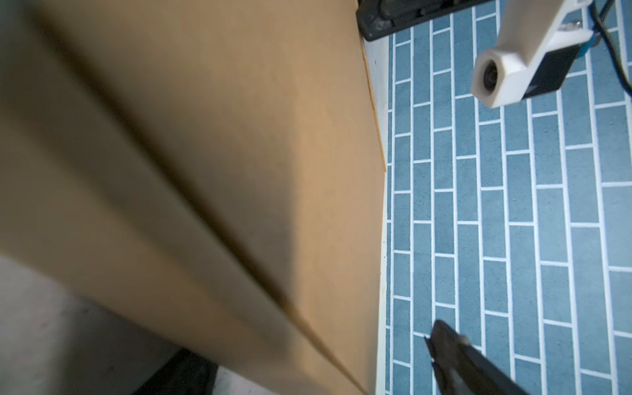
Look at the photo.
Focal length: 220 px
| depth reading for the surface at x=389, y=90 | 55.0 cm |
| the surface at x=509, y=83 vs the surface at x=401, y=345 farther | the surface at x=401, y=345 |
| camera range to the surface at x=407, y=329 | 46.7 cm |
